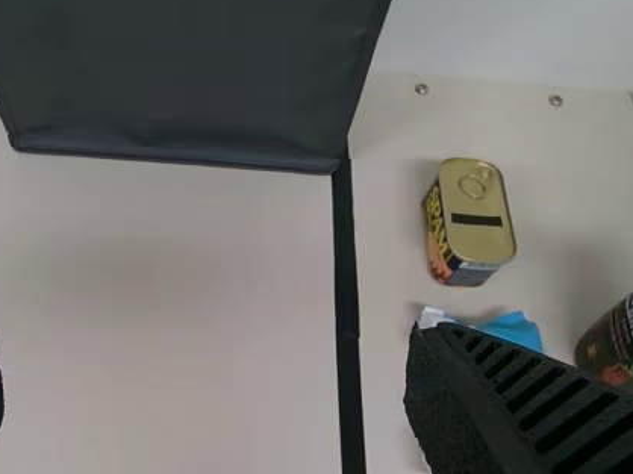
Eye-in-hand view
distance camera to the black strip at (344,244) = 509 millimeters
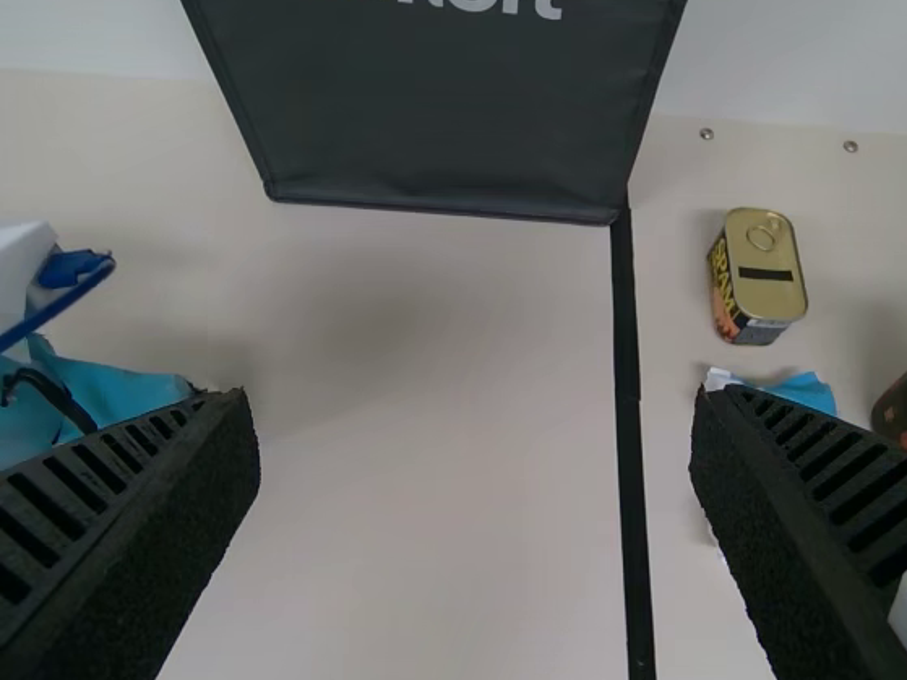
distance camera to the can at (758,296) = 466 millimeters
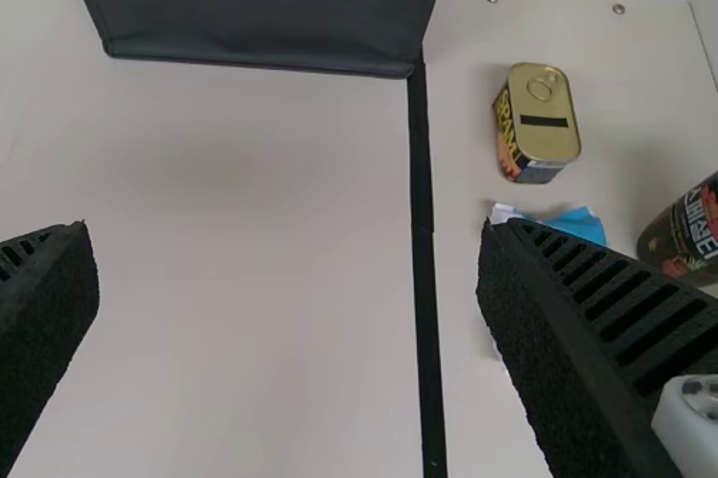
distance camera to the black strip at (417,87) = 536 millimeters
